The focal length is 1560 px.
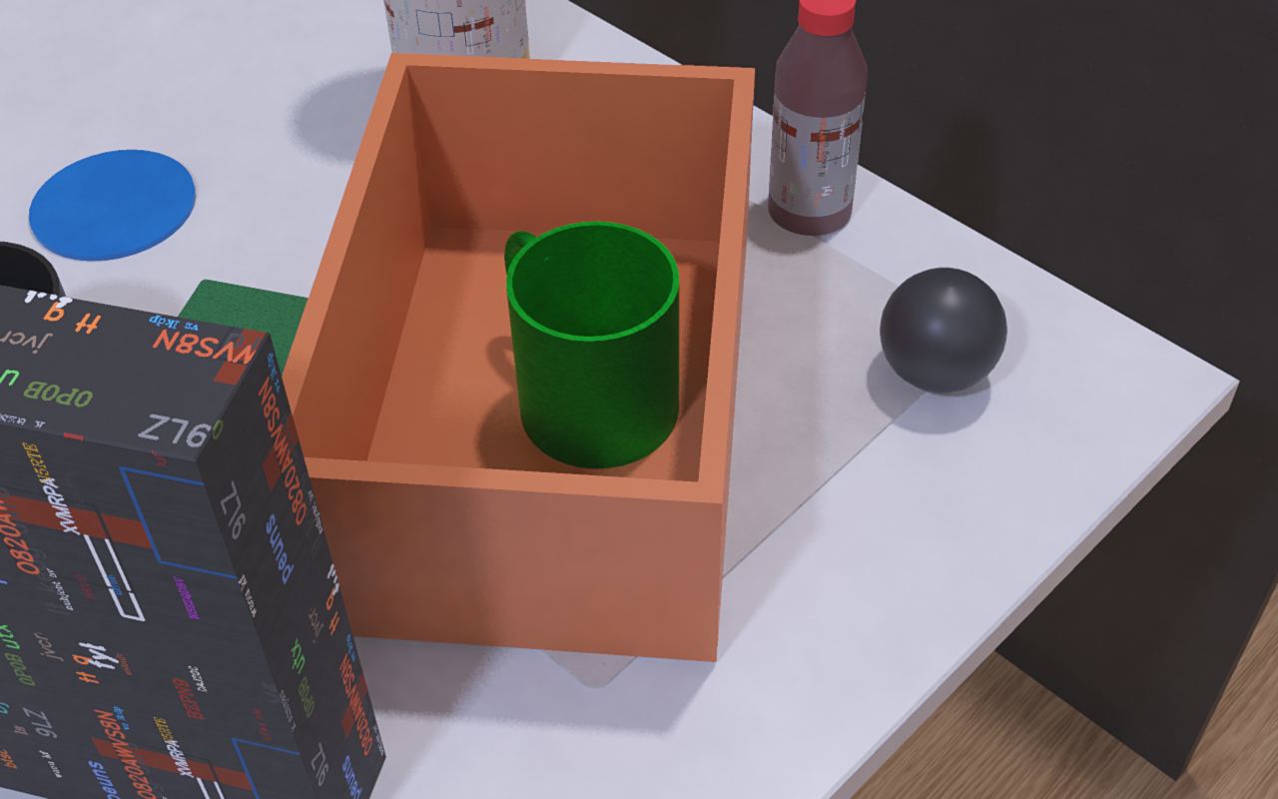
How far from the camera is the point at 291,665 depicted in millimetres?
570

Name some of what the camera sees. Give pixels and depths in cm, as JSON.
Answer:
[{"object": "coaster", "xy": [112, 205], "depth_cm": 95.8}, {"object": "ball", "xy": [944, 330], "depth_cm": 79.6}]

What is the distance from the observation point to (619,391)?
767mm

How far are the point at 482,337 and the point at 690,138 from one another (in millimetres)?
161

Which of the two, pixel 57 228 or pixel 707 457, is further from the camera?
pixel 57 228

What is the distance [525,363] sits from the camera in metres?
0.774

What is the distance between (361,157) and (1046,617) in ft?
3.295

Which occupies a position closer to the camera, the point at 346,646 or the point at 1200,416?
the point at 346,646

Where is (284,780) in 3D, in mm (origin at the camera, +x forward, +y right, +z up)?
(616, -140, -150)

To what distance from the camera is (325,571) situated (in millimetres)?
588

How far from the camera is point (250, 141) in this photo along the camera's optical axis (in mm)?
1004

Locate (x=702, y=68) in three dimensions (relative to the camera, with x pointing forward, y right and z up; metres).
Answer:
(0.844, 0.034, 0.179)

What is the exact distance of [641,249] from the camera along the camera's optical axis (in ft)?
2.606

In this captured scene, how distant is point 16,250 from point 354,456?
197 millimetres

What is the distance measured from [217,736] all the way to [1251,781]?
4.122ft

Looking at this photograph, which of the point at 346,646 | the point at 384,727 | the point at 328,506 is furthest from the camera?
the point at 384,727

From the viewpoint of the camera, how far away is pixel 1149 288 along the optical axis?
122.5cm

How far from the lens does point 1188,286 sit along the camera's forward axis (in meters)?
1.196
